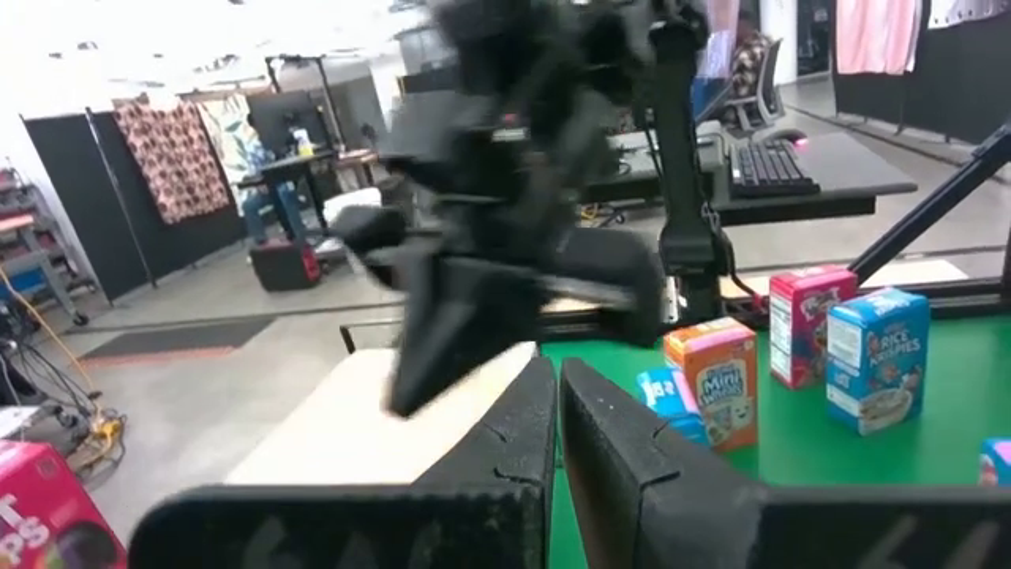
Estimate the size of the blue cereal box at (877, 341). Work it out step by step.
Real size ≈ 13.2 cm
Edge pixels: (875, 431), (879, 292)
Size in pixels = √((879 − 875)² + (431 − 292)²) = 139 px
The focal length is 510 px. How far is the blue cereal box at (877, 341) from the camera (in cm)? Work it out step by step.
Distance = focal length × real size / size in pixels = 510 × 13.2 / 139 = 48.4 cm
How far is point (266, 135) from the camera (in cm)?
419.4
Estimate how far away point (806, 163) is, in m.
1.16
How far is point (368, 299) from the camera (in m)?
3.67
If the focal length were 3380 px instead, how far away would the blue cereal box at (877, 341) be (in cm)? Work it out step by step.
Distance = focal length × real size / size in pixels = 3380 × 13.2 / 139 = 321.0 cm
